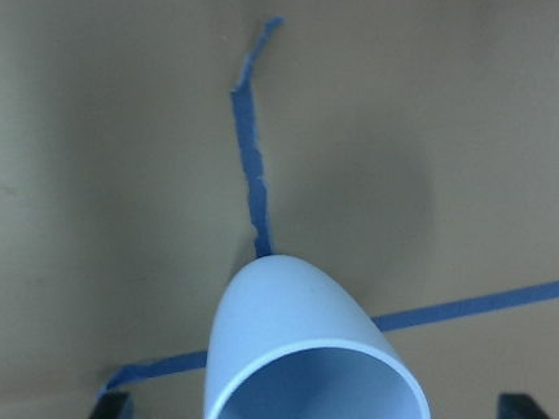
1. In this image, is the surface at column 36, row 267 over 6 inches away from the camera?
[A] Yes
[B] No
[A]
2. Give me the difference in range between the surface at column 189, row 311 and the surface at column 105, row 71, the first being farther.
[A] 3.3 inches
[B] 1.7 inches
[B]
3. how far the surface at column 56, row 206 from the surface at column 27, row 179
0.8 inches
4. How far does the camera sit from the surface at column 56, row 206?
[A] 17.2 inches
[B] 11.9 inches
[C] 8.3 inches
[B]
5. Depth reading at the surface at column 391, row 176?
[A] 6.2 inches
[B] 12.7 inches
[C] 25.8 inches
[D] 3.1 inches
[B]
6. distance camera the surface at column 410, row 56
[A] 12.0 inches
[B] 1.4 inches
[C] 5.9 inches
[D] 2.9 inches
[A]
